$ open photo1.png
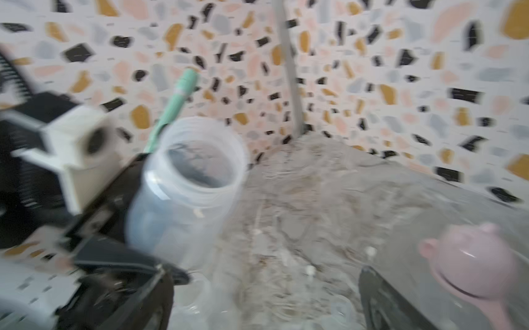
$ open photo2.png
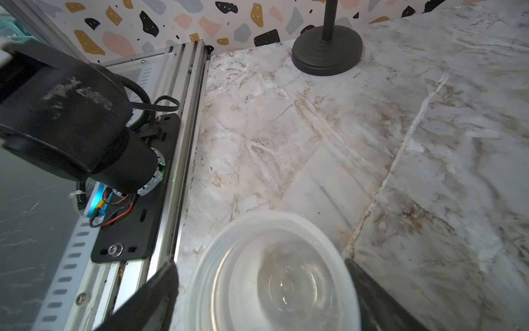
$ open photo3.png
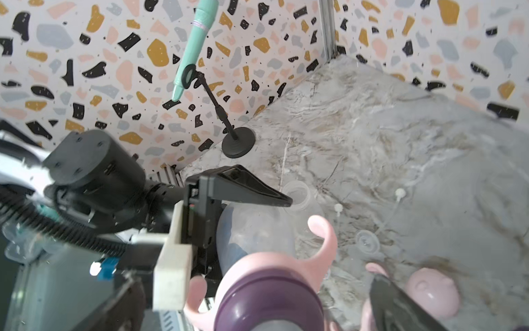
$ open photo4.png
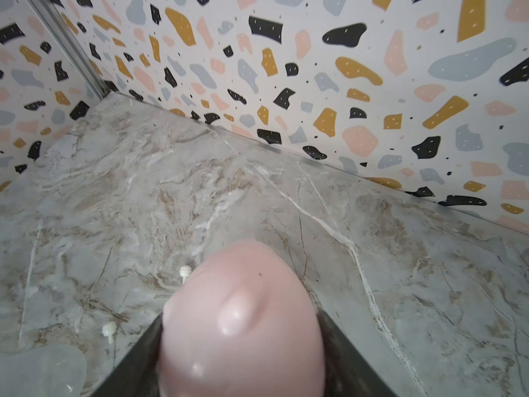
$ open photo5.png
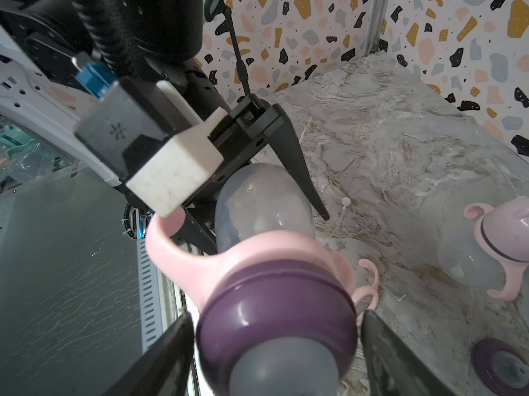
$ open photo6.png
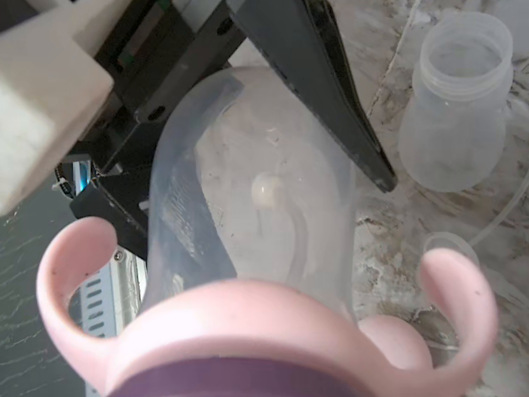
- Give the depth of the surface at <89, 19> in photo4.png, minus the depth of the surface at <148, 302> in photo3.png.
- 28.7 centimeters
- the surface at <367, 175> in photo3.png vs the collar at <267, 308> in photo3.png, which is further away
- The surface at <367, 175> in photo3.png
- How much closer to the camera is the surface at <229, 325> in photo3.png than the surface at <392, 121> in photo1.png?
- 45.3 centimeters
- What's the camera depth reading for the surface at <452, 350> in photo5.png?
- Approximately 32.5 centimeters
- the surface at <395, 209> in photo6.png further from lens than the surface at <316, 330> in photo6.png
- Yes
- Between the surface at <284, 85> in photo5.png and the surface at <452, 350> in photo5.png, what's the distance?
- Approximately 77.7 centimeters
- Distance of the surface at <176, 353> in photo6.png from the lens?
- Approximately 7.9 centimeters
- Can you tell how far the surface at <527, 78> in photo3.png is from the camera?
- Approximately 45.9 centimeters
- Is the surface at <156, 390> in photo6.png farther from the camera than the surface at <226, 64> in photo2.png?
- No
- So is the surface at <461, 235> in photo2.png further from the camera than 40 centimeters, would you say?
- No
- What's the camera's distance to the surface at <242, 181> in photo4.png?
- Approximately 43.3 centimeters
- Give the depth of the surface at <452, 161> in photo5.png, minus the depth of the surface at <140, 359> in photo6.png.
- 39.5 centimeters
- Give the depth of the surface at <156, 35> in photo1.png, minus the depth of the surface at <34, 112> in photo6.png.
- 49.6 centimeters
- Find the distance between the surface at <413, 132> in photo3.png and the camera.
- Approximately 57.1 centimeters
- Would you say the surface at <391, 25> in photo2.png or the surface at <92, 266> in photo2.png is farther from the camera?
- The surface at <391, 25> in photo2.png
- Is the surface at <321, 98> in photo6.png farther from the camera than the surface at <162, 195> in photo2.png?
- No
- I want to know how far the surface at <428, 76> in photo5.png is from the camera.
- Approximately 62.0 centimeters
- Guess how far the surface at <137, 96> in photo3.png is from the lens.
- Approximately 64.0 centimeters
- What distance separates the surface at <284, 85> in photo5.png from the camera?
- Approximately 77.8 centimeters
